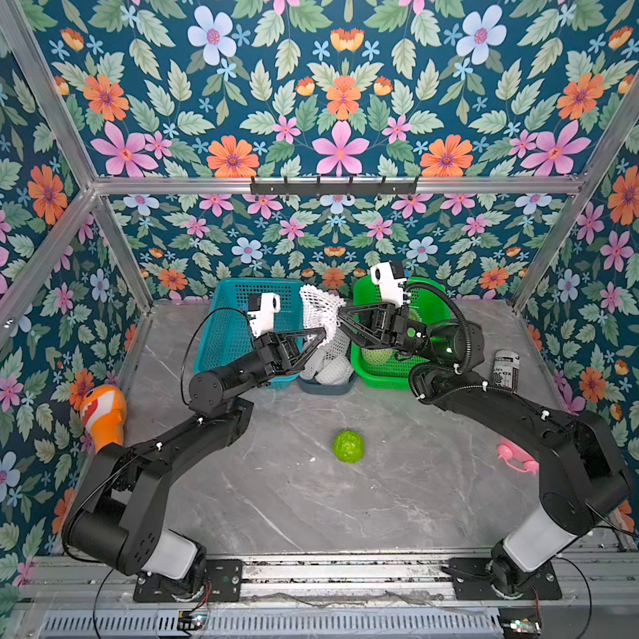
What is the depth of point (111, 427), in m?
0.879
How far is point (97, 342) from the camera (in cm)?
102.0
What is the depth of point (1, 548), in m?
0.707
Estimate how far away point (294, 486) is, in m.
0.874
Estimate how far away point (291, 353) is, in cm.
62.3
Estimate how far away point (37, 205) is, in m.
0.791
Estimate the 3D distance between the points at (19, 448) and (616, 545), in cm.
122.5
